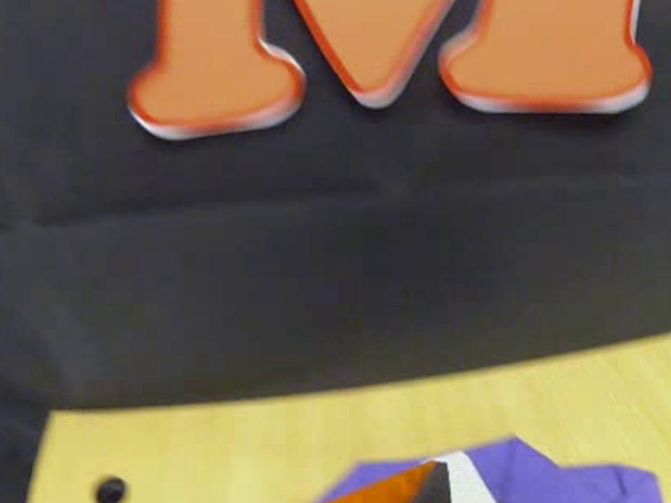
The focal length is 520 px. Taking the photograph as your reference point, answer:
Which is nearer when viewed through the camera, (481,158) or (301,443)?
(481,158)

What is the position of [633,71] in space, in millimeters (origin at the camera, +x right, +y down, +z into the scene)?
(198, -154, 300)

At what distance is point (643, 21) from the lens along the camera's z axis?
28.0cm

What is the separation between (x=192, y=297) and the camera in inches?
18.13

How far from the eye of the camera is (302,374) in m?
0.549

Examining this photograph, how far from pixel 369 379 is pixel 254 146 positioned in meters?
0.335

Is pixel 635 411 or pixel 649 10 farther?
pixel 635 411

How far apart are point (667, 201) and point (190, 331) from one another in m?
0.479

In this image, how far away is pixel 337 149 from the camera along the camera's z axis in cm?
36.7

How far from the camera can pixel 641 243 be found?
435 mm

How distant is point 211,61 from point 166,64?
0.033m

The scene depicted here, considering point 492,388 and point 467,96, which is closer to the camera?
point 467,96

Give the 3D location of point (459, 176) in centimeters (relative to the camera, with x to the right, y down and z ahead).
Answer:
(9.4, -6.7, 38.8)

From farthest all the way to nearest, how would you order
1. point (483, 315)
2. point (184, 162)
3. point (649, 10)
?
point (483, 315) > point (184, 162) > point (649, 10)

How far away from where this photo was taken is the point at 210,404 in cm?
59.3

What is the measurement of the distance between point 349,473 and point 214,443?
0.589ft

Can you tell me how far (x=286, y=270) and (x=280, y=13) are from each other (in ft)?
0.773

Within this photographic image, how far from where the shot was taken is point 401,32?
0.295m

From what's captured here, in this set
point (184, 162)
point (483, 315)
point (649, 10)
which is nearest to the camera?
point (649, 10)

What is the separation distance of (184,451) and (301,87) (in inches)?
19.34

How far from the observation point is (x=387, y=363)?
55.1cm

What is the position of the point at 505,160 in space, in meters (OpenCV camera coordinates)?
(0.129, -0.082, 0.378)

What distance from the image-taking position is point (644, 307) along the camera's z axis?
0.516 meters
